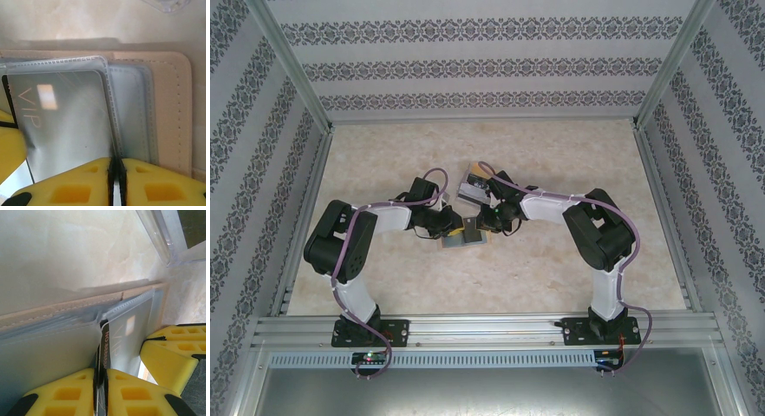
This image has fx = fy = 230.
Relative to the camera, the dark grey credit card at (67, 114) sits at a depth of 9.7 centimetres.
Relative to the gripper, the dark grey credit card at (67, 114) is on the left.
In the gripper's frame, the card holder at (170, 109) sits relative to its pointing line, up or down, at 3.1 centimetres up.
The card holder at (170, 109) is positioned to the gripper's right.
The photo places the card holder at (170, 109) at a depth of 7.6 centimetres.
